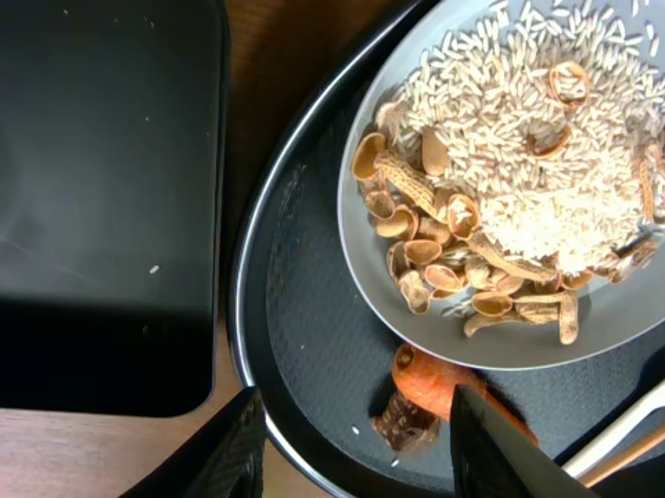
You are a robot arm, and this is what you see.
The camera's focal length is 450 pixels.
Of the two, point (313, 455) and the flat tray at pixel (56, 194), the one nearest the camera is the flat tray at pixel (56, 194).
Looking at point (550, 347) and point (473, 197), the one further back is point (550, 347).
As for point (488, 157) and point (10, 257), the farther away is point (10, 257).
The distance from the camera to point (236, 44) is 0.172 m.
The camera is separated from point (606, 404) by 0.264 m.
